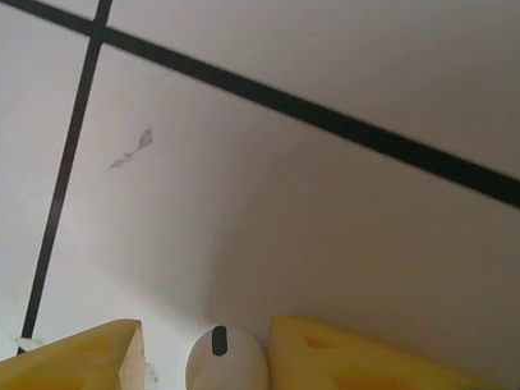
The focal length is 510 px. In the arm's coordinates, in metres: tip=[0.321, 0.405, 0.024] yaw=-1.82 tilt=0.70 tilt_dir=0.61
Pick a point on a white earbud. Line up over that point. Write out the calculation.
White earbud: pixel (228, 389)
Where the gripper would land: (208, 342)
Error right in the image ≈ 0.006 m
Error up in the image ≈ -0.006 m
Image right, in the arm's axes = (cos(yaw), sin(yaw)) = (cos(-1.82), sin(-1.82)) = (-0.247, -0.969)
Image up, in the arm's axes = (-sin(yaw), cos(yaw)) = (0.969, -0.247)
Move = error right × image right + error up × image up = 0.006 × (-0.247, -0.969) + (-0.006) × (0.969, -0.247) = (-0.007, -0.004) m
Goal = tip + move = (0.321, 0.405) + (-0.007, -0.004) = (0.314, 0.401) m
Length of the move = √((-0.007)² + (-0.004)²) = 0.008 m
Lined up before the move (within 0.02 m)? 0.008 < 0.02, so yes
